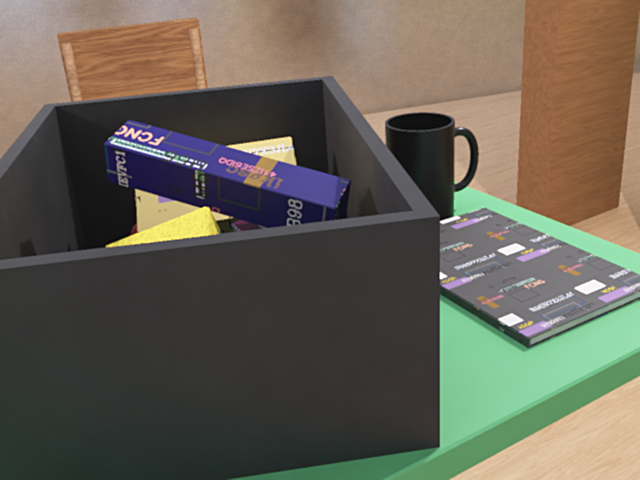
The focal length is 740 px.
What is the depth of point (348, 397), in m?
0.475
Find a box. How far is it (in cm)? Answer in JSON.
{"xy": [223, 178], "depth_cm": 56.8}
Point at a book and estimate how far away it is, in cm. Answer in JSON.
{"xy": [527, 277], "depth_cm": 69.1}
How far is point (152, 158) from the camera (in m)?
0.580
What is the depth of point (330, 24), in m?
4.064
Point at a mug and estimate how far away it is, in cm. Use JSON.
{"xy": [431, 155], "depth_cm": 79.3}
